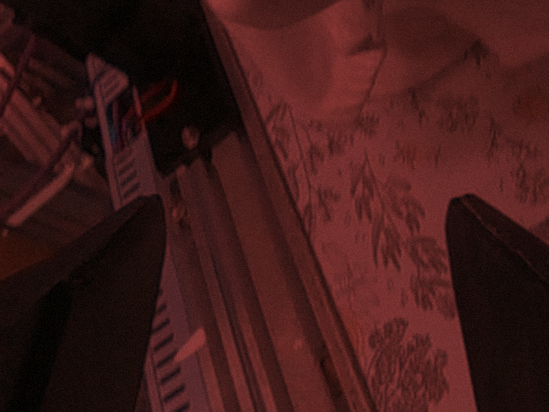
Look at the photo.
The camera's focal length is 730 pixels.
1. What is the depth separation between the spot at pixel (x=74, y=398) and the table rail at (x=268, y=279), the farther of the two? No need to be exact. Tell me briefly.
About 13 inches.
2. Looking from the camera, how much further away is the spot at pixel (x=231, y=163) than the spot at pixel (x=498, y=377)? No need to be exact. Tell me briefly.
Around 14 inches, I think.
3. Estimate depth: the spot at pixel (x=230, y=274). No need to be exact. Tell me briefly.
About 17 inches.
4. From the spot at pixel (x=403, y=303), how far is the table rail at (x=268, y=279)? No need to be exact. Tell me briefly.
I get 3 inches.
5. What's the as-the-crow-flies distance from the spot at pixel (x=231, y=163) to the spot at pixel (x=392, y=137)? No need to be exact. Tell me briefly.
It comes to 5 inches.
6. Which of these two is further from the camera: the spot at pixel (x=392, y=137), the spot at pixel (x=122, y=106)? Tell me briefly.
My answer is the spot at pixel (x=122, y=106).
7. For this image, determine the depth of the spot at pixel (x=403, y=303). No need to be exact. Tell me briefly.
Around 14 inches.
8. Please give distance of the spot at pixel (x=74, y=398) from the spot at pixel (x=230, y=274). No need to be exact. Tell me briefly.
That's roughly 14 inches.
